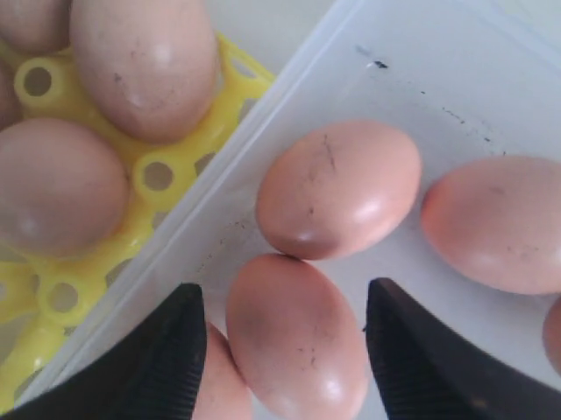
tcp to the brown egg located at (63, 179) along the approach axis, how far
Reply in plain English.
The gripper's remaining advance to be level with the brown egg located at (63, 179) is 1.4 cm.
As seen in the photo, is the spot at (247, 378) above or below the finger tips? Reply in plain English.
In the photo, the spot at (247, 378) is below the finger tips.
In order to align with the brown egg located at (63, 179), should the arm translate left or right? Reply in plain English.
Relative to my fingers, the brown egg located at (63, 179) is on my left.
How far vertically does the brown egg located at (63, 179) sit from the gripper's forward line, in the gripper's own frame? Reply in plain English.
The TCP, moving up or down in the tool frame to center on the brown egg located at (63, 179), needs to go 3.5 cm up.
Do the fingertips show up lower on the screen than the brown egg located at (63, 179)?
Yes.
